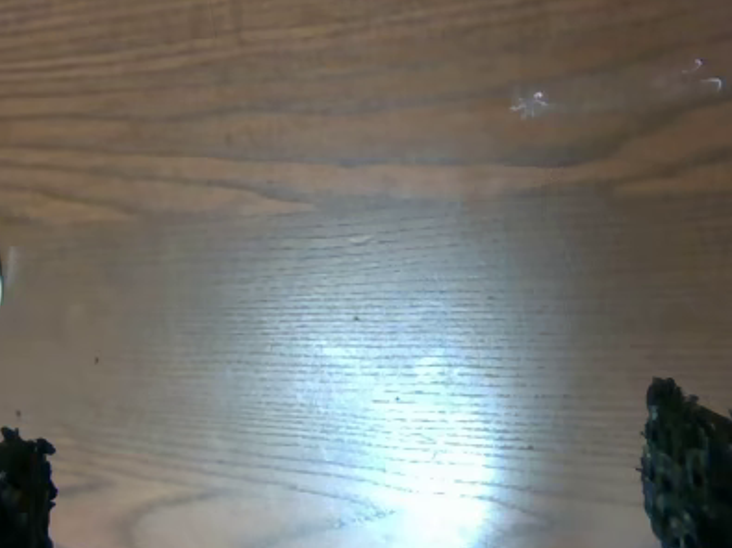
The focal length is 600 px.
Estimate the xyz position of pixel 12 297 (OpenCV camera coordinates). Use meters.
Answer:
(-0.225, 0.015, 0.366)

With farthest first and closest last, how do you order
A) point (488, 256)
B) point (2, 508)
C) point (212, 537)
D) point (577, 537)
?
point (212, 537) > point (577, 537) > point (488, 256) > point (2, 508)

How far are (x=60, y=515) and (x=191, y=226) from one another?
9.96 inches

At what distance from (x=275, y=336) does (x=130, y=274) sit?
3.68 inches

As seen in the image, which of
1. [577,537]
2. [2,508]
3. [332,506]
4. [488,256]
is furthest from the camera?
[332,506]

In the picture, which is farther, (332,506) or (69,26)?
(332,506)

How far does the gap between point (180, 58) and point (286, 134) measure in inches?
2.65

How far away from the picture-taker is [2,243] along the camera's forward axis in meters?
0.355

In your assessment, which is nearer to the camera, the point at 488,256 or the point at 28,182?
the point at 488,256

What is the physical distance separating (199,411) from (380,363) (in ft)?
0.396

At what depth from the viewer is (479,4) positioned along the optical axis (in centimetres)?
26.2

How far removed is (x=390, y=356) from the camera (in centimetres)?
32.5

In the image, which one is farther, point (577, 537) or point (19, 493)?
point (577, 537)

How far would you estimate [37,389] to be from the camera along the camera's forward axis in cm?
38.6

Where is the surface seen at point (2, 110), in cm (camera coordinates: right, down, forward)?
(-20.9, -9.4, 32.6)

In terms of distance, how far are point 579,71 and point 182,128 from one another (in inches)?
7.62

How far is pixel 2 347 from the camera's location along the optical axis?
381 millimetres

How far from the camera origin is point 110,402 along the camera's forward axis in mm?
376

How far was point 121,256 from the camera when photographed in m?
0.340

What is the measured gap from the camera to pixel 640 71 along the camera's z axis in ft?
0.848

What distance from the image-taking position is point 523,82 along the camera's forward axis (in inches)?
10.58

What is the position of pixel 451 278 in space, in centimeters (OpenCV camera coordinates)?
(4.2, 0.2, 30.4)

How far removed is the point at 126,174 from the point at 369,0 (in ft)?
0.525
